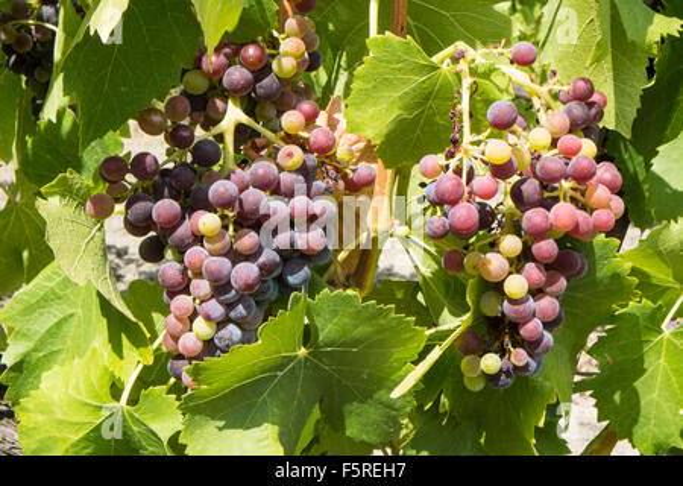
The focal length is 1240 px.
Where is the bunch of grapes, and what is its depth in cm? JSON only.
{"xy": [522, 222], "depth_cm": 61.2}
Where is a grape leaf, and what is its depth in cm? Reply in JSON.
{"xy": [296, 375], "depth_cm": 64.7}
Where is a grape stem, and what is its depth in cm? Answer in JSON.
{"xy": [229, 131], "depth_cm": 62.4}
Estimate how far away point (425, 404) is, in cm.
73.0
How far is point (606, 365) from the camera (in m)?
0.723
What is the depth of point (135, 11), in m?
0.652
